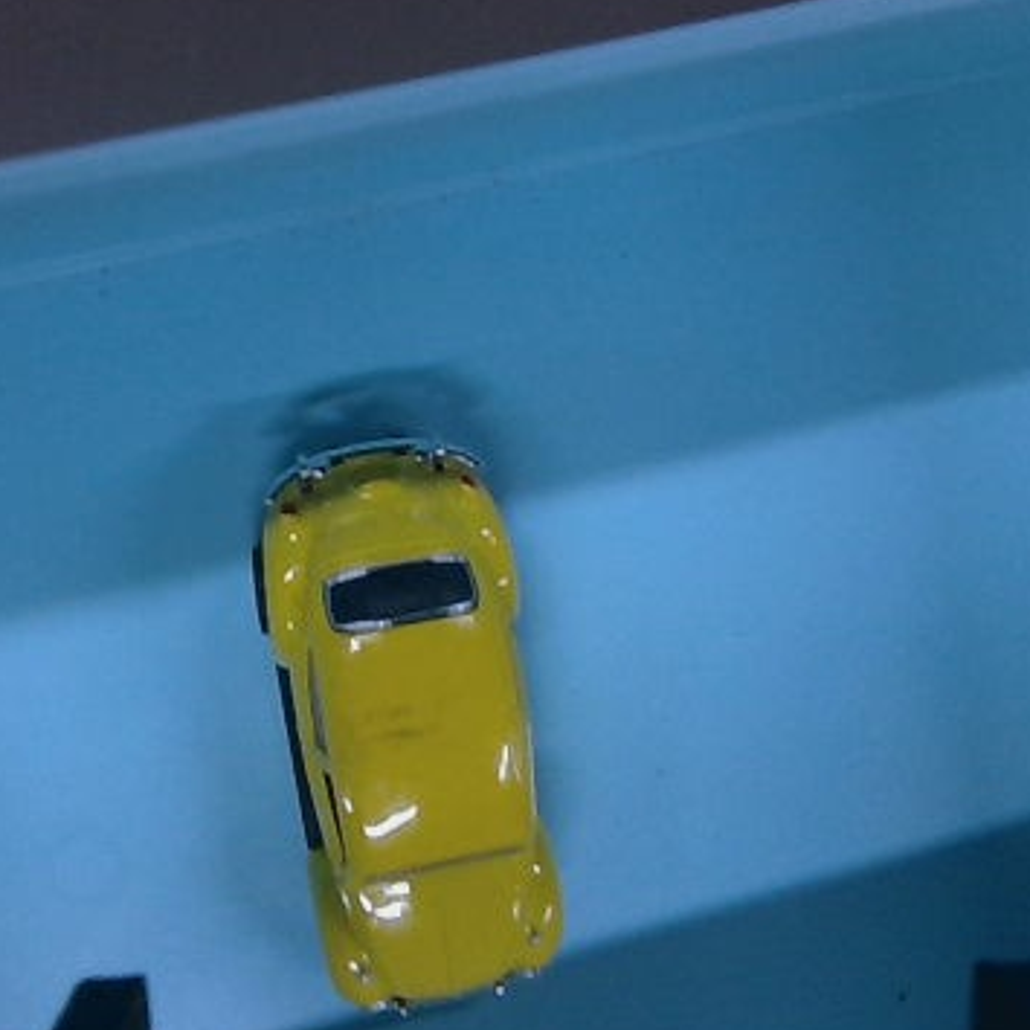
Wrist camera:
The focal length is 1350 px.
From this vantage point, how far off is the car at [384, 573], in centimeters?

Around 22.0 cm

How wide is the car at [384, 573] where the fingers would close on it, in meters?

Around 0.041 m

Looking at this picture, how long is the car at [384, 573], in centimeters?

Around 9.9 cm

